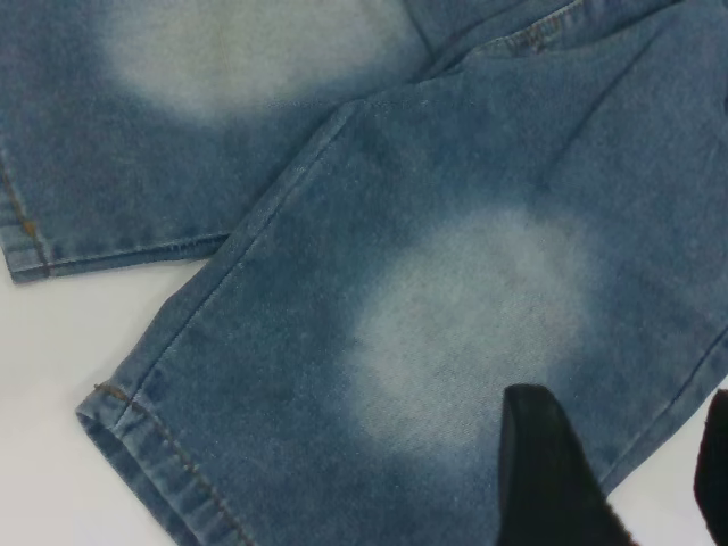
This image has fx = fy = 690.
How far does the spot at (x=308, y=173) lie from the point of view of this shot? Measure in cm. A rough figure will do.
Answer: It's about 37 cm away.
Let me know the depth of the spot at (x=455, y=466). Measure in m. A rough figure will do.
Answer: Estimated at 0.34 m.
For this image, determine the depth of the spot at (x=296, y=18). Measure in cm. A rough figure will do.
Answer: 40 cm from the camera.
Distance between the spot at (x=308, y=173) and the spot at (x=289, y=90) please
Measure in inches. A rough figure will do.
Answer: Best guess: 2 in.
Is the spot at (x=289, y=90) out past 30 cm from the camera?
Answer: yes
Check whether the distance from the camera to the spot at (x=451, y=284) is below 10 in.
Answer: no
